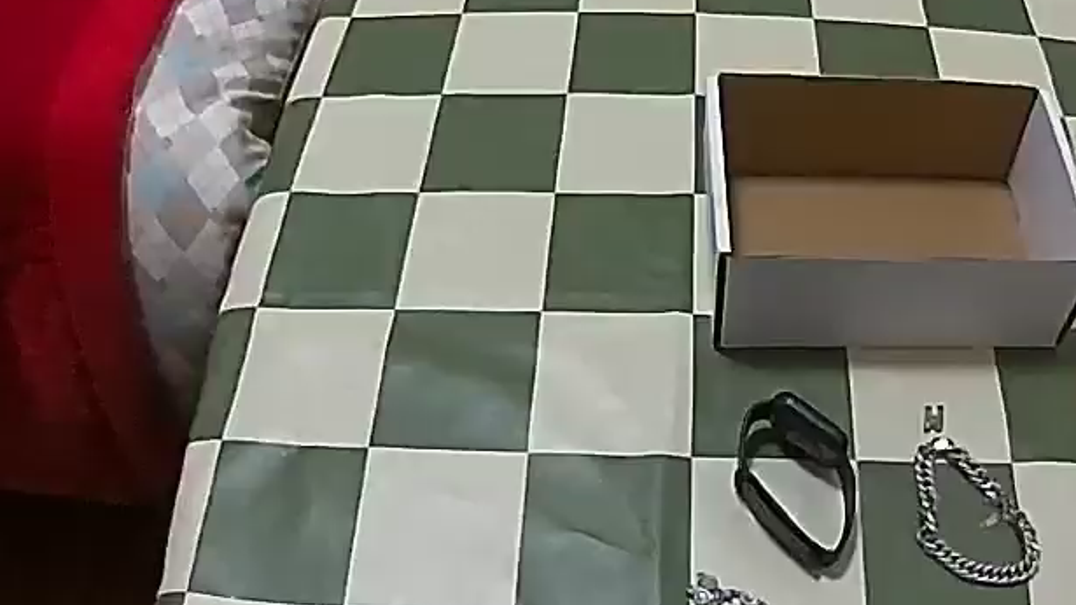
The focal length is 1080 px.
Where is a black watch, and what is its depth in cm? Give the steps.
Position in the image: (786, 422)
Endpoints: (796, 394), (796, 560)
Size in pixels = 560 − 394 = 166 px
Actual size ≈ 7.2 cm
Distance = focal length × actual size ÷ size in pixels = 1080 × 7.2 ÷ 166 = 46.8 cm
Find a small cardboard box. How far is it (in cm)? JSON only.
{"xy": [873, 208], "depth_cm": 56.3}
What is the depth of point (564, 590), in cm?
44.9
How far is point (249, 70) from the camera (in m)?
0.638
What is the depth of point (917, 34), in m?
0.646
